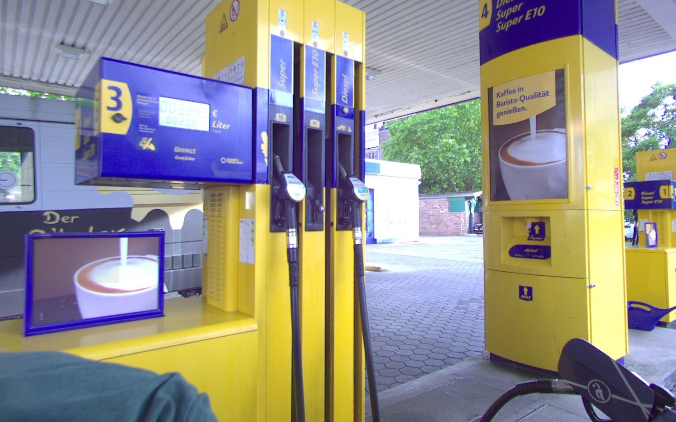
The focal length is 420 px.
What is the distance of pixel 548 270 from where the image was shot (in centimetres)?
1225

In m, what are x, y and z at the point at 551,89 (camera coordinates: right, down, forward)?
(1.70, -0.94, 3.37)

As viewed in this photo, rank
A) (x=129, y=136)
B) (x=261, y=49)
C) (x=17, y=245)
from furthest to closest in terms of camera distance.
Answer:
(x=17, y=245) → (x=261, y=49) → (x=129, y=136)

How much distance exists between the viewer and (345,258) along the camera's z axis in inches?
428

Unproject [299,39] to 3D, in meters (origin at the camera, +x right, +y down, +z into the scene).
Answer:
(-0.13, -0.56, 1.44)

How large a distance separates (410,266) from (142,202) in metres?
8.78

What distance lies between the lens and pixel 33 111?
443cm

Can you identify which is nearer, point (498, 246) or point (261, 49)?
point (261, 49)

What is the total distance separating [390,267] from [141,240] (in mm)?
8072

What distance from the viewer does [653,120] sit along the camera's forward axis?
76.7 ft

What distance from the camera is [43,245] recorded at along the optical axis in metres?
4.38

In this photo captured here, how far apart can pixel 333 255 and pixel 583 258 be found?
10992 mm

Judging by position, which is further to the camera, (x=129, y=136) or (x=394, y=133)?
(x=394, y=133)

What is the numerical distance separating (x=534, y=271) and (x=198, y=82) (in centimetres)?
1239

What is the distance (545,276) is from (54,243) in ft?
34.4

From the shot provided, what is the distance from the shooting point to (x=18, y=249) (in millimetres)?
4255

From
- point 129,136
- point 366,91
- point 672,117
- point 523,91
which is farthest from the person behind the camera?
point 672,117

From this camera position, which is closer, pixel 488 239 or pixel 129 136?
pixel 129 136

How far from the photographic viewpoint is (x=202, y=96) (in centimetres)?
150

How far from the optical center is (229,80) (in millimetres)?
1563

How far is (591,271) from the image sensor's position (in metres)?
12.0

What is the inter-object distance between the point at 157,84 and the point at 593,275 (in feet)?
41.3

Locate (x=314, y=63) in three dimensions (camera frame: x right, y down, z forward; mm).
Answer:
(-105, -623, 1843)
